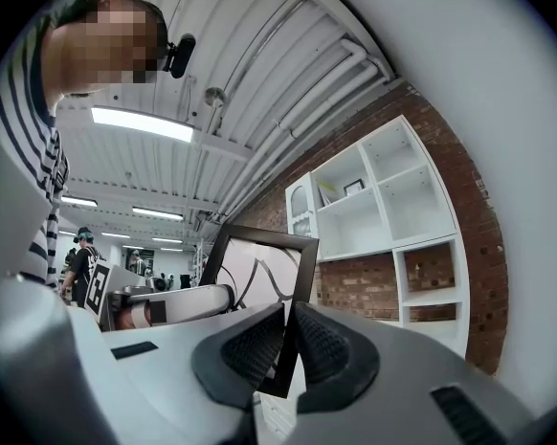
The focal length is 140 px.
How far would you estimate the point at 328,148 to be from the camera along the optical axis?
53.36 inches

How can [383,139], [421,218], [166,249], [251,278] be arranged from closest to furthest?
[251,278] < [421,218] < [383,139] < [166,249]

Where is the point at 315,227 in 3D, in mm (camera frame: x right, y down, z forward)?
(237, 30, 908)

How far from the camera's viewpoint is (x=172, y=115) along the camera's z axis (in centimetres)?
131.0

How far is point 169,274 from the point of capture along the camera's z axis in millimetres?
3532

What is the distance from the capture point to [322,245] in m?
0.876

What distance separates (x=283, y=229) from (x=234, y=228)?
1.625 metres

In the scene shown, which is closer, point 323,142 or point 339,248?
point 339,248

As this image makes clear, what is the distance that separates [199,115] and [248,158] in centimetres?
82.4

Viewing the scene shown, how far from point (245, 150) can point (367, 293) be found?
2.134 m

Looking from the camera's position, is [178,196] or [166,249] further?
[166,249]

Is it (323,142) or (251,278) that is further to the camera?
(323,142)

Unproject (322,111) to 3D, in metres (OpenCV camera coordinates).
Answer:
(0.377, -1.007, 1.097)

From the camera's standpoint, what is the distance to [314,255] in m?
0.123

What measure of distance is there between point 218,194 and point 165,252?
8.376ft

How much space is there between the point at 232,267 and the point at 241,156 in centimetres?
201.5

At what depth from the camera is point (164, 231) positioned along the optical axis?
3628mm

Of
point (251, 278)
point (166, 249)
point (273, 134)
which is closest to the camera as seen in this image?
point (251, 278)

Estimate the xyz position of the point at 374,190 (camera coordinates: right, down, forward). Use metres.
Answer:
(0.482, -0.165, 0.636)

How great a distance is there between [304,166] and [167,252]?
14.446 ft

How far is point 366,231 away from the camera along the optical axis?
87.0 centimetres

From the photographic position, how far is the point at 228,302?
11.7 centimetres

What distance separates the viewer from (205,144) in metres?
1.612
